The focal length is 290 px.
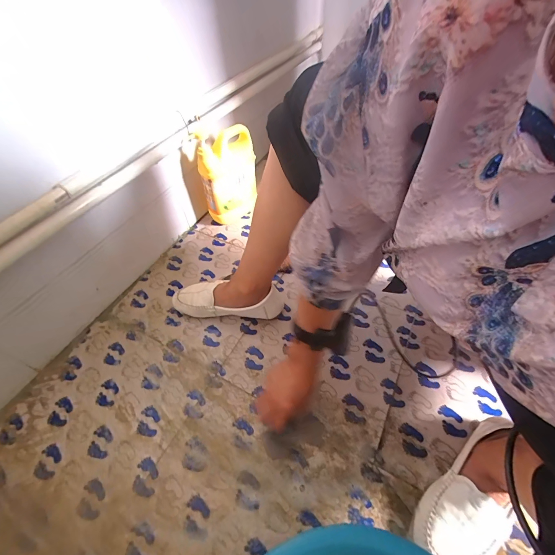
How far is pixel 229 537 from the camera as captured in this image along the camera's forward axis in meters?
0.40

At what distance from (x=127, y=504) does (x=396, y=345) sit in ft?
1.69

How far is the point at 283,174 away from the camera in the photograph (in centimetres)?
43.6

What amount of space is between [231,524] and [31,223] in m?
0.52

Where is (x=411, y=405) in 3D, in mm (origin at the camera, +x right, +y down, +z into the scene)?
(232, 223, 501)

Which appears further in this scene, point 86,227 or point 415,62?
point 86,227

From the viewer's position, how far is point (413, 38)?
0.15 metres

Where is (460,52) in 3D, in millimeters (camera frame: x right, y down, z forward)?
(88, -108, 139)

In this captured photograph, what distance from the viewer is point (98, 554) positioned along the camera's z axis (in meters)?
0.39

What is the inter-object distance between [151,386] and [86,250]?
0.28 meters

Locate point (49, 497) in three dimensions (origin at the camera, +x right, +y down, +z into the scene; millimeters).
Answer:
(-336, 324, 425)

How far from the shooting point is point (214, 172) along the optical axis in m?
0.64

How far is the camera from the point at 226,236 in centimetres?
76.8

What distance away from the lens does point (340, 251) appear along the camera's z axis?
29.8cm

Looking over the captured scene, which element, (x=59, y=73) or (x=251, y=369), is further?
(x=251, y=369)

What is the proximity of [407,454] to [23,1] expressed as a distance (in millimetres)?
684

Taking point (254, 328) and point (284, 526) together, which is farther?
point (254, 328)

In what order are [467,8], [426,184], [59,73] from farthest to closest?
1. [59,73]
2. [426,184]
3. [467,8]

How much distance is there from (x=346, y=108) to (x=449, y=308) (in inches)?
6.74

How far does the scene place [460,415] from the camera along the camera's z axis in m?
0.49

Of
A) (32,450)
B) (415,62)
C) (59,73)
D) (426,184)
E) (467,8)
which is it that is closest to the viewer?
(467,8)

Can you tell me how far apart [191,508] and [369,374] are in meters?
0.35

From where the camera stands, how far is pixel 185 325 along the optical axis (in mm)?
602
